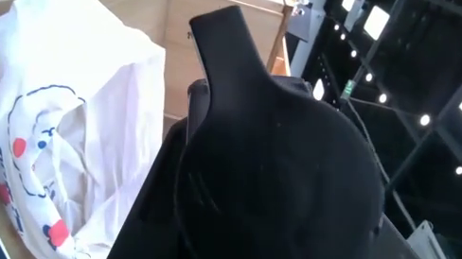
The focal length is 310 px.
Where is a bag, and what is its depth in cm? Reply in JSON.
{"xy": [69, 66], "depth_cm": 23.5}
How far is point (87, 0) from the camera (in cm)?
27.9
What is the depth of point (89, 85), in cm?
24.5
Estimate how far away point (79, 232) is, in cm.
42.1
